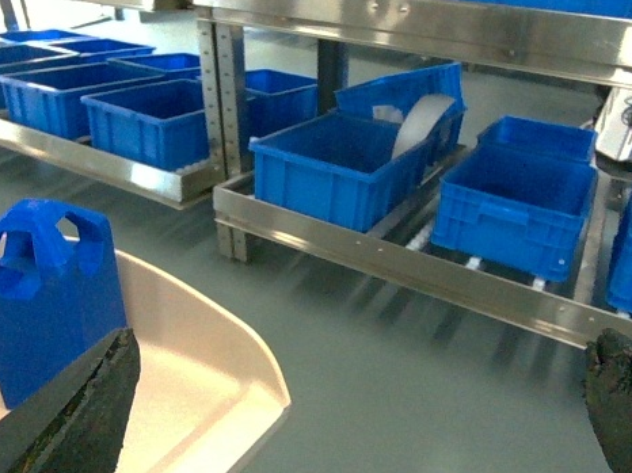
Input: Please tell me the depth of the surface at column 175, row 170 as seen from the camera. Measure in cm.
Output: 161.0 cm
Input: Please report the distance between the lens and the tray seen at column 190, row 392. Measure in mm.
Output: 251 mm
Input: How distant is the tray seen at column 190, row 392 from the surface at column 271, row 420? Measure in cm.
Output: 4.2 cm
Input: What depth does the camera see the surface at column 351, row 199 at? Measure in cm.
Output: 132.5 cm
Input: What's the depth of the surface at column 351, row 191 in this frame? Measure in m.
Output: 1.313 m
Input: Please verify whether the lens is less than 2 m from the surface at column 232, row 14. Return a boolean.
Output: true
